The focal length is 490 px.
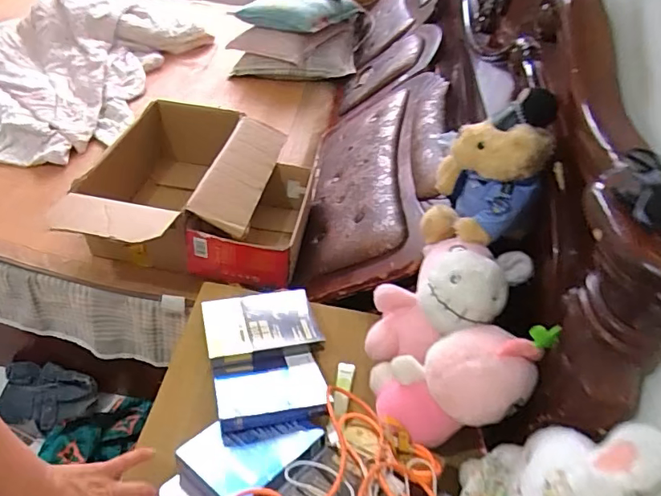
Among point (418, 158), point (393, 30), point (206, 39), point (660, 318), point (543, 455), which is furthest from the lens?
point (206, 39)

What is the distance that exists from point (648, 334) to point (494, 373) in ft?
0.509

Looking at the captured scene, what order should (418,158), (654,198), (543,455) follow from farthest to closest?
1. (418,158)
2. (543,455)
3. (654,198)

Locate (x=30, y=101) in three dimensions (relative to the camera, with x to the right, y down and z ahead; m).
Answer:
(-0.913, -0.444, 1.346)

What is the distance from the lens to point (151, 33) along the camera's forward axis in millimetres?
1770

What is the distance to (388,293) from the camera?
739 mm

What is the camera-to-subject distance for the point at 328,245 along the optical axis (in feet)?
3.183

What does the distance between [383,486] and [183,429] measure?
0.920ft

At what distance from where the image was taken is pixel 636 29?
64.2cm

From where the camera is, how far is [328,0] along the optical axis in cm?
180.3

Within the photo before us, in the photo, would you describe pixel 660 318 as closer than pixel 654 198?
No

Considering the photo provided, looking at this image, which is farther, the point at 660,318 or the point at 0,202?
the point at 0,202

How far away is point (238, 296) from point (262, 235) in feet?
0.988

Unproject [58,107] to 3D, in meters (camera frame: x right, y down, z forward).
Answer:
(-0.825, -0.426, 1.356)

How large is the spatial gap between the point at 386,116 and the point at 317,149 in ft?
0.873

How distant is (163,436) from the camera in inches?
26.09

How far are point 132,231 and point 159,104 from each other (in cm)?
55.9

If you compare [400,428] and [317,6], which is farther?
[317,6]

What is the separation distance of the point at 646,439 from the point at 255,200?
2.328 feet

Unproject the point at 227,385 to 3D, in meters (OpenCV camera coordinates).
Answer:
(-0.154, 0.201, 0.718)

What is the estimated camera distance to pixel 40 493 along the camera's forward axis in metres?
0.424

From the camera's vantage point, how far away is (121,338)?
1049 mm

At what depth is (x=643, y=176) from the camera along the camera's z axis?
1.406 feet
